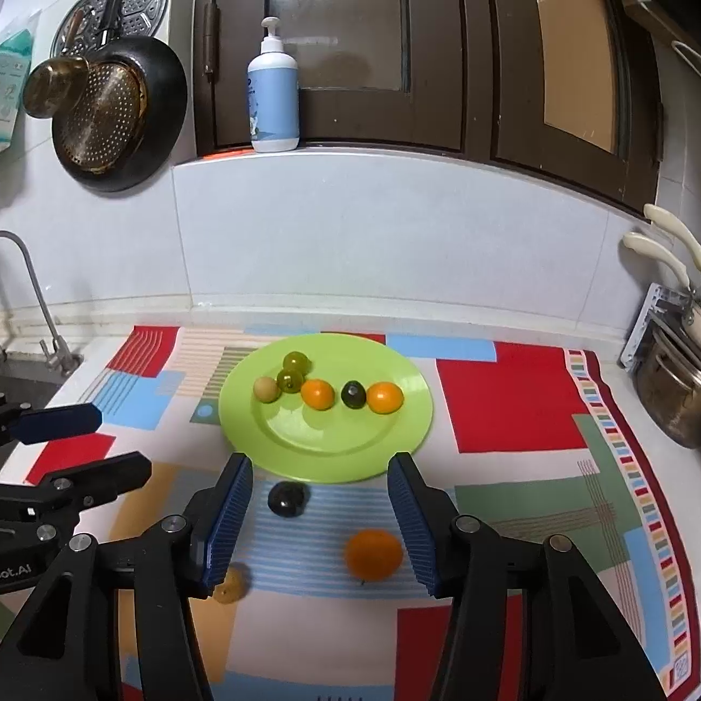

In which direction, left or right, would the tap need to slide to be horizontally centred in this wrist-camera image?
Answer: Right
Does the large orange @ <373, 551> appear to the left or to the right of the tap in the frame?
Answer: Right
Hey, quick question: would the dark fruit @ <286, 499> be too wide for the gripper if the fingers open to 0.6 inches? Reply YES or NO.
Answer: YES
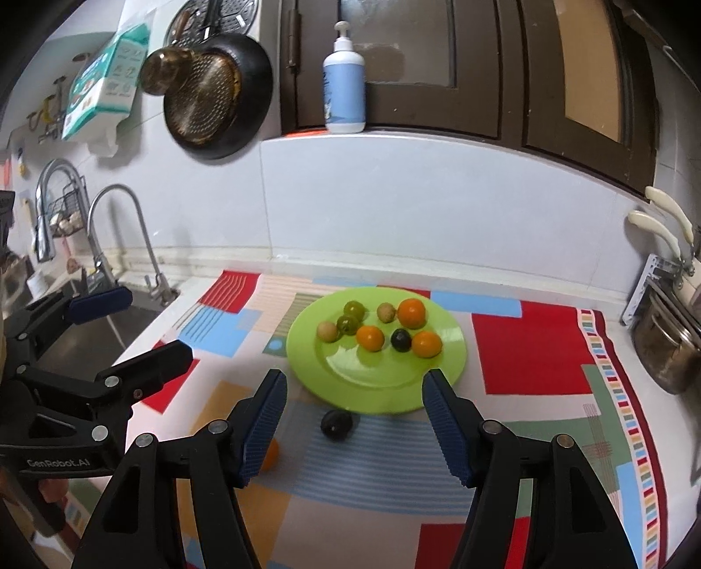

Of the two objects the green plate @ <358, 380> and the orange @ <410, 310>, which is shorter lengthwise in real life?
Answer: The orange
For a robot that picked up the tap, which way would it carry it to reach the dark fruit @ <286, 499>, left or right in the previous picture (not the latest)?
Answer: Right
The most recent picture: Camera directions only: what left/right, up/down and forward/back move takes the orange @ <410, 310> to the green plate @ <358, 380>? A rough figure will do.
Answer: 3 inches left / 3 inches down / 2 inches back
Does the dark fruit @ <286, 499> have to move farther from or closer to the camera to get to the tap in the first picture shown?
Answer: Farther
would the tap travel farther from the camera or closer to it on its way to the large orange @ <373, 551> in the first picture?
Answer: Closer
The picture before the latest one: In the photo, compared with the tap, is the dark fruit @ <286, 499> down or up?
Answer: Down
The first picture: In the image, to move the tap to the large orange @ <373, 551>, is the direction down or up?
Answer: Down
